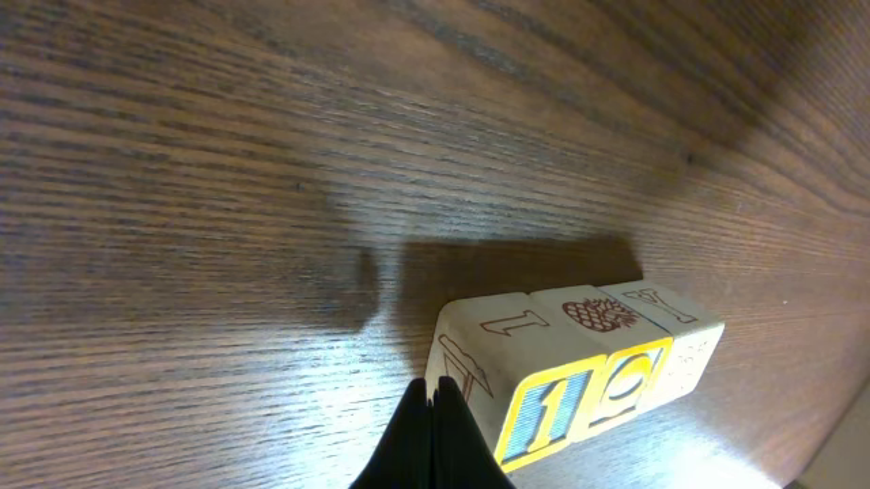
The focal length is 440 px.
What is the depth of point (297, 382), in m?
0.098
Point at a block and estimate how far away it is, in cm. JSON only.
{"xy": [693, 325], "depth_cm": 12.9}
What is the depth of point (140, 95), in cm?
6.4
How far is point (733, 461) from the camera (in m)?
0.356
